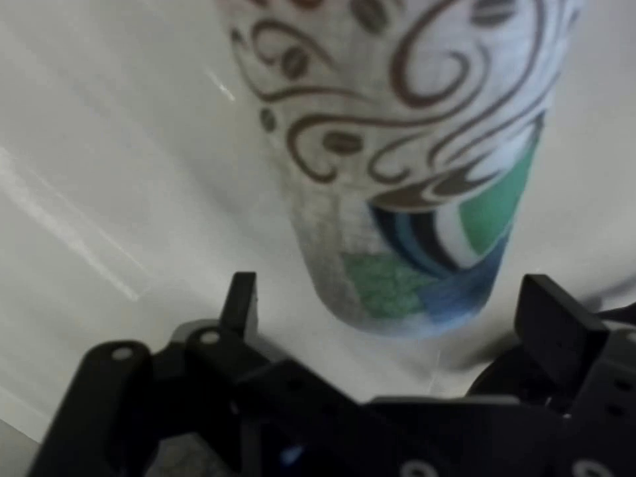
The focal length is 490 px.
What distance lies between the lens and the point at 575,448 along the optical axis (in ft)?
0.247

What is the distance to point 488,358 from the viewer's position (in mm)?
230

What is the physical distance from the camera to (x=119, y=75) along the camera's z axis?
0.535 feet

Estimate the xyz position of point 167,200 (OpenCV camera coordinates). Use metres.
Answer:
(-0.060, -0.015, 0.189)

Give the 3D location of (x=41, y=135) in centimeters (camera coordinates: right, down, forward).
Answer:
(-10.3, -3.8, 17.6)

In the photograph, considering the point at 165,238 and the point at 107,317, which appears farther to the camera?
the point at 107,317

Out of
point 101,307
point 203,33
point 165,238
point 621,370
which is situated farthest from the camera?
point 101,307

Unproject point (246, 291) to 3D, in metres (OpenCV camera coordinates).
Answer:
(-0.021, 0.015, 0.140)

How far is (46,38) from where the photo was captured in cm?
15.8

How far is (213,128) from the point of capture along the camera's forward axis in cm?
17.2

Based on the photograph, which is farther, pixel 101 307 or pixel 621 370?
pixel 101 307

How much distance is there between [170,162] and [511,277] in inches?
5.67

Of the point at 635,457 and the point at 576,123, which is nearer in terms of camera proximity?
the point at 635,457

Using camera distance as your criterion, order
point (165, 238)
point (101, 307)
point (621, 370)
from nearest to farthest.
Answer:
point (621, 370) → point (165, 238) → point (101, 307)

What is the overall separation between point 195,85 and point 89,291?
0.112 m

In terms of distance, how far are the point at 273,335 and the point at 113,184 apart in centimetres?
9.8

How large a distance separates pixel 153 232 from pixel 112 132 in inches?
1.72

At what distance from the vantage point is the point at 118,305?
0.221 meters

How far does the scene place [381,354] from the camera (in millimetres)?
231

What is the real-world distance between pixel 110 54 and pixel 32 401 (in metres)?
0.203

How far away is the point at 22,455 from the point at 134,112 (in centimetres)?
22.3

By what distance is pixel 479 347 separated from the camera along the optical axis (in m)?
0.226

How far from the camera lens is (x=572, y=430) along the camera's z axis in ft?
0.261
